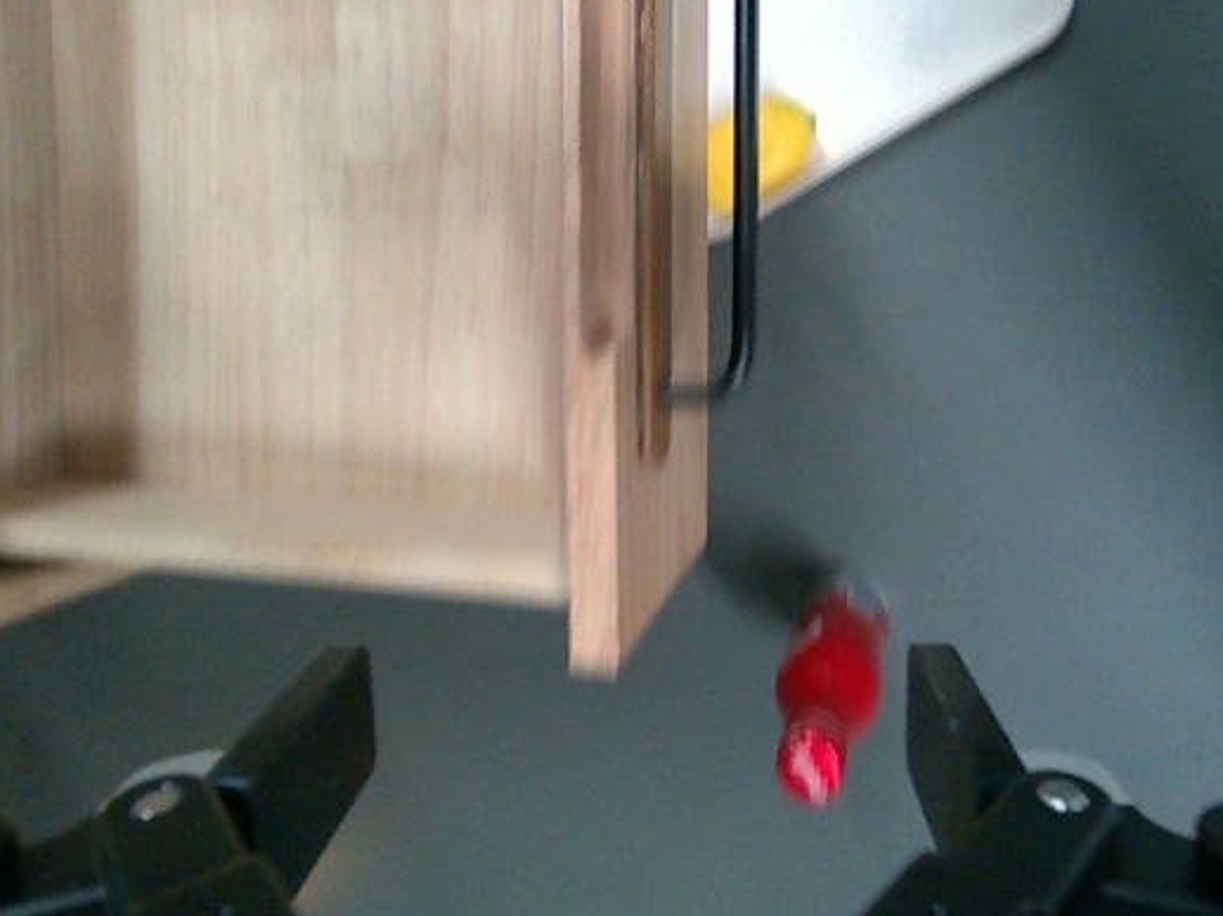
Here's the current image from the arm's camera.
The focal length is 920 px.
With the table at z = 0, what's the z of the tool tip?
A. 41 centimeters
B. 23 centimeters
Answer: A
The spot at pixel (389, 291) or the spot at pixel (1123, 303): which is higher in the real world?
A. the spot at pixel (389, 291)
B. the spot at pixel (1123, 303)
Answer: A
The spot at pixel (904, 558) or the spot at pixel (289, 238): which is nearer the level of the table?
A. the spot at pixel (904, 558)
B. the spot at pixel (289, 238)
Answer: A
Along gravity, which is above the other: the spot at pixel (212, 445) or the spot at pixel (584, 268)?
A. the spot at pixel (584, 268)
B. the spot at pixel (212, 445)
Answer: A
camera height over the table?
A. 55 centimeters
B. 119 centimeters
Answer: A
